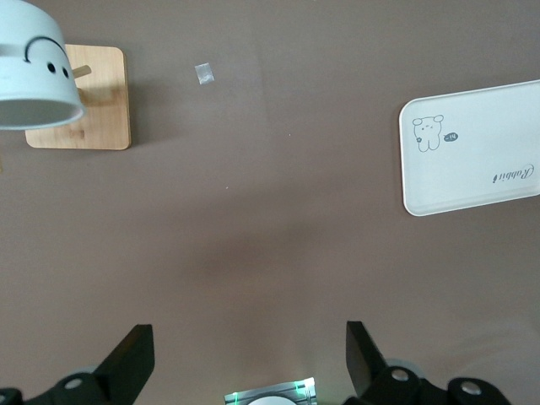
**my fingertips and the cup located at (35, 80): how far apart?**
26.6 cm

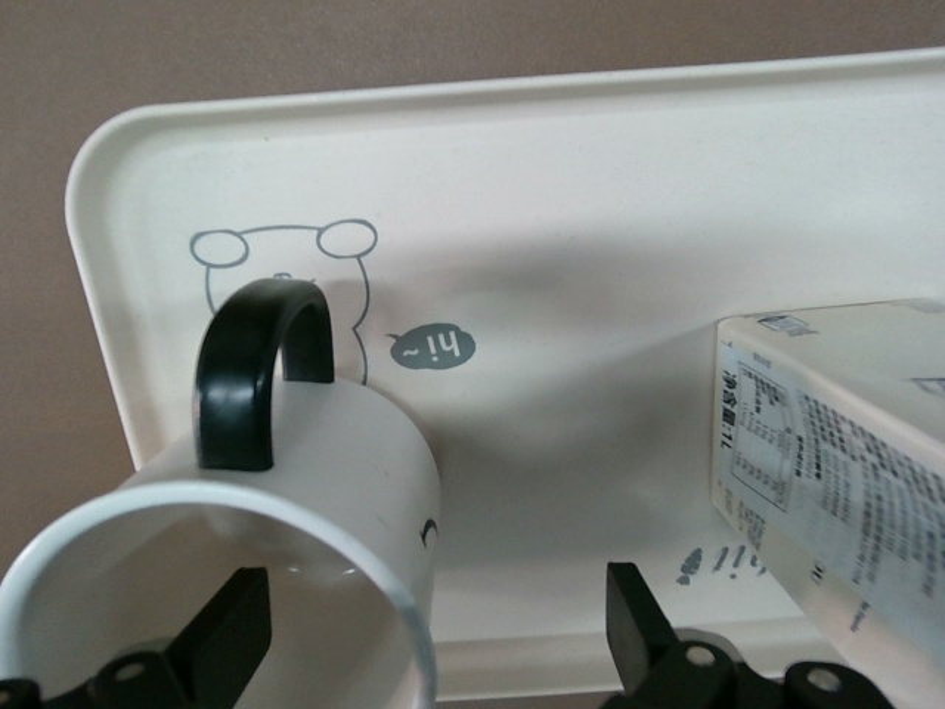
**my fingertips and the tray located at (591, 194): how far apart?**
12.4 cm

